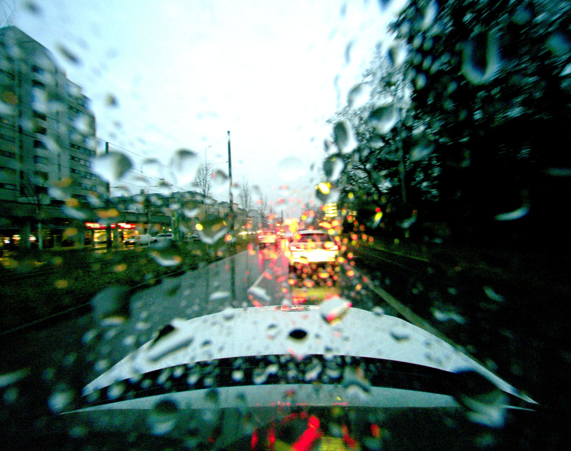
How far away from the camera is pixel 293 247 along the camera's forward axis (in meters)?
7.29

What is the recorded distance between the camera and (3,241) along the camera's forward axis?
37469 mm

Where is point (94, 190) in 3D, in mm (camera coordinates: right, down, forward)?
(-47562, -8084, 52080)

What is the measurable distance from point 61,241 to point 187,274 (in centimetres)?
5003

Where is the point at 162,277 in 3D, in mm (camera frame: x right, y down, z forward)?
(-4030, 1682, 6794)

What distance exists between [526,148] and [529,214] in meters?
1.89

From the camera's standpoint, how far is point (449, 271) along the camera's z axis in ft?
21.7

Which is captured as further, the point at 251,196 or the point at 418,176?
the point at 251,196

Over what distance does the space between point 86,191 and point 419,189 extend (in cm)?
6641

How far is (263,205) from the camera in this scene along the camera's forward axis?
33.9m

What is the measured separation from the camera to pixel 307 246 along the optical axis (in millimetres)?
7244

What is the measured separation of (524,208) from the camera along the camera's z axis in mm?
5342

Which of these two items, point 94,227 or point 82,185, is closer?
point 94,227

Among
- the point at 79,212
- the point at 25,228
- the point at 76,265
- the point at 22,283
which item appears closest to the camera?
the point at 22,283

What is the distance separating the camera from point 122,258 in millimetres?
12664

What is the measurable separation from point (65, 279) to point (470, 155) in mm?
13184

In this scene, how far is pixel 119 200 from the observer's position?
31113 millimetres

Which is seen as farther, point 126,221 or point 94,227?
point 126,221

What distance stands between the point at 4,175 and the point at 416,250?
60.4 m

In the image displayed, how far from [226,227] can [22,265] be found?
4253 centimetres

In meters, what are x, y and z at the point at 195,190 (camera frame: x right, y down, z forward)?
(-5.71, -2.05, 13.03)

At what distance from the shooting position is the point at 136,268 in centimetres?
875

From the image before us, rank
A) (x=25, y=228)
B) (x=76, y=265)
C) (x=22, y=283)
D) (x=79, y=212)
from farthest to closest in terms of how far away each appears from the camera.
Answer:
(x=79, y=212) > (x=25, y=228) > (x=76, y=265) > (x=22, y=283)
